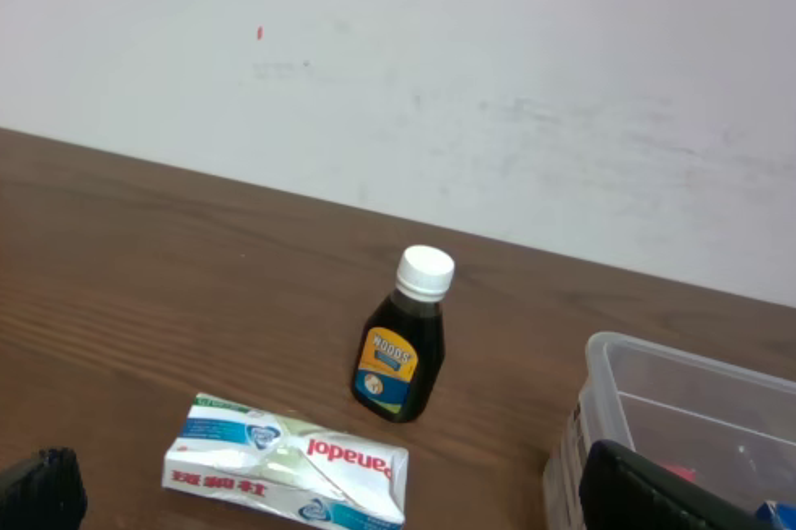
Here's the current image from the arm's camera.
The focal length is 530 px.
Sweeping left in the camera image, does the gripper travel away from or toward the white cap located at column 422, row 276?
Away from
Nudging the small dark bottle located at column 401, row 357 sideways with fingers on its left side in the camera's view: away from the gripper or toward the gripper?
Away from the gripper
